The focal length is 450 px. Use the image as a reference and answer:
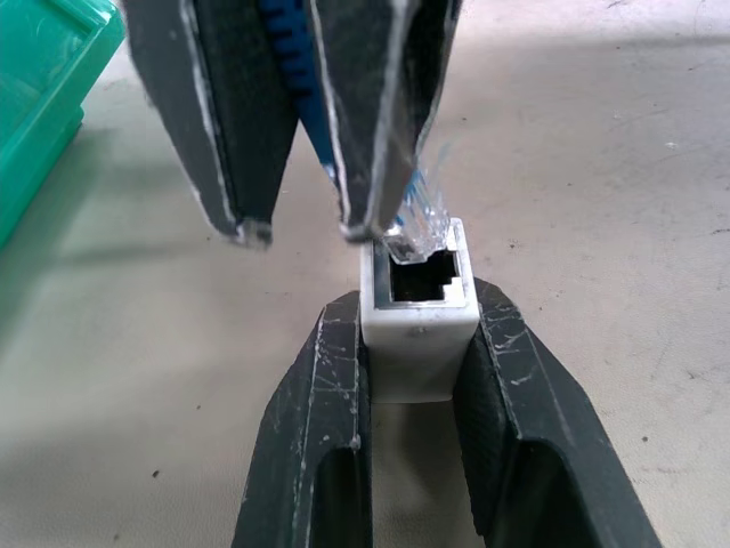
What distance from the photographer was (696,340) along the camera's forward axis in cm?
9.3

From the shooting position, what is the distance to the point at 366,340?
71mm

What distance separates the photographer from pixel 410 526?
7.6 cm

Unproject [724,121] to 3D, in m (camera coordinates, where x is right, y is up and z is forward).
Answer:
(0.106, 0.045, 0.130)

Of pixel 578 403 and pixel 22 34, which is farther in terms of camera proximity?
pixel 22 34

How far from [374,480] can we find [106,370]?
0.214 ft

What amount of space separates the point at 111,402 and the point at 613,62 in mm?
182

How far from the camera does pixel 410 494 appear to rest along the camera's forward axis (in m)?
0.079

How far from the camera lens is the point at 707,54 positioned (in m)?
0.151

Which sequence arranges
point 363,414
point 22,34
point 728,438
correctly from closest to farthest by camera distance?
point 363,414 → point 728,438 → point 22,34

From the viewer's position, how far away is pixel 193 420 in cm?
9.2

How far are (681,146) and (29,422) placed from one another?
17.8cm

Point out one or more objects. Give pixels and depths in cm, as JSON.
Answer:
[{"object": "white coupler", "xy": [415, 325], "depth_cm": 6.8}]

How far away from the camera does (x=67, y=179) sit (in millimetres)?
144

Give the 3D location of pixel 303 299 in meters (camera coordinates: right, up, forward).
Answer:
(-0.014, -0.006, 0.106)

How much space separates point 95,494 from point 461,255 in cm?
8.2

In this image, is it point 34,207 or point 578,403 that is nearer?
point 578,403

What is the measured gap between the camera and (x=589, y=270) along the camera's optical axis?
10.4 cm
